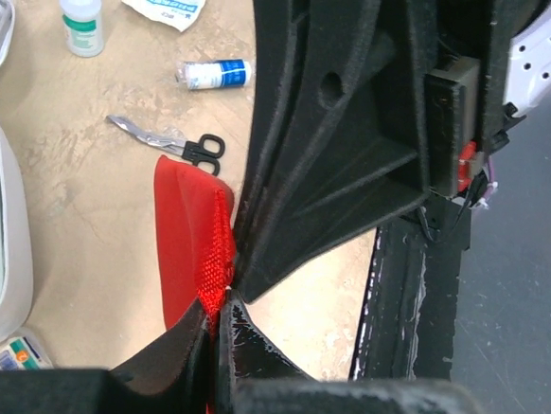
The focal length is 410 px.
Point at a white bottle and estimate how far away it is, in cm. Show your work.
Position in the image: (81, 18)
Endpoints: (66, 28), (102, 27)
Size in pixels = sqrt((102 - 66)^2 + (28 - 27)^2) = 36 px
True size: about 4.1 cm
Depth = focal length * true size / size in pixels = 410 * 4.1 / 36 = 46.7 cm
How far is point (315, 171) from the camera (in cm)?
13.7
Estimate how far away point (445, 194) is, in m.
0.147
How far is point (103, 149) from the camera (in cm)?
46.8
